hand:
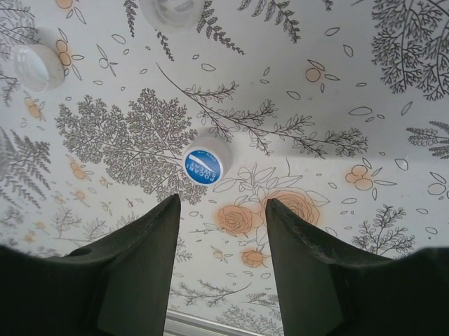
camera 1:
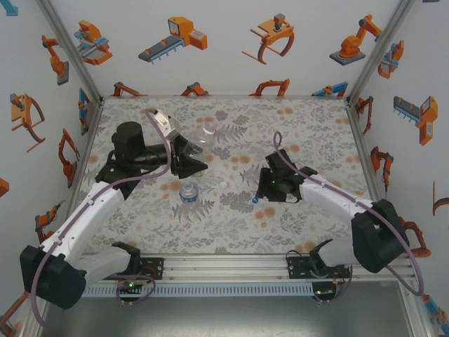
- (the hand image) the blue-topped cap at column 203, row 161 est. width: 1.2 inches
